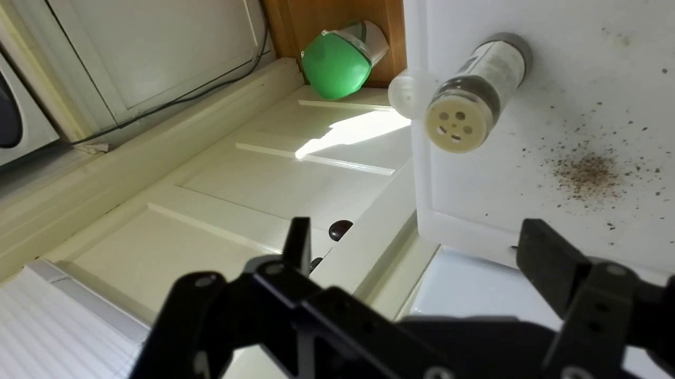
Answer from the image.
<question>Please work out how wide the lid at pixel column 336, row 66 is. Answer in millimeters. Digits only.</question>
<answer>234</answer>
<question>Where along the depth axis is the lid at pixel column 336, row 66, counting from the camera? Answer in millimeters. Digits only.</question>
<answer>1356</answer>
